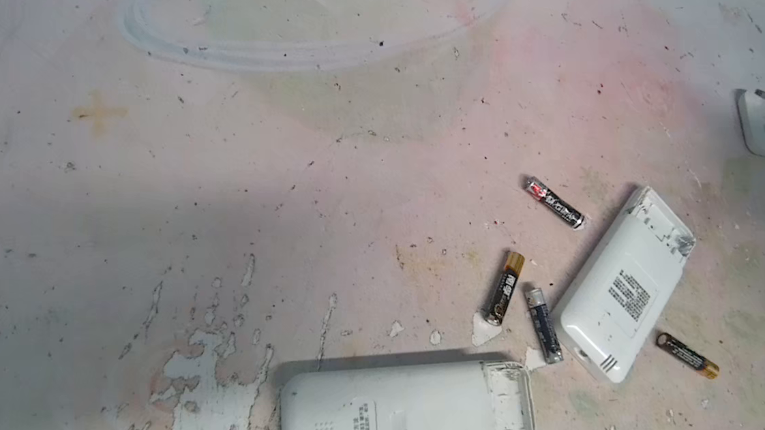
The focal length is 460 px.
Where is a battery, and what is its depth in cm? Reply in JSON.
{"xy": [502, 292], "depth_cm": 26.7}
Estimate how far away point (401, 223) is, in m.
0.270
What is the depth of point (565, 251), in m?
0.302
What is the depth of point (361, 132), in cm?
27.8
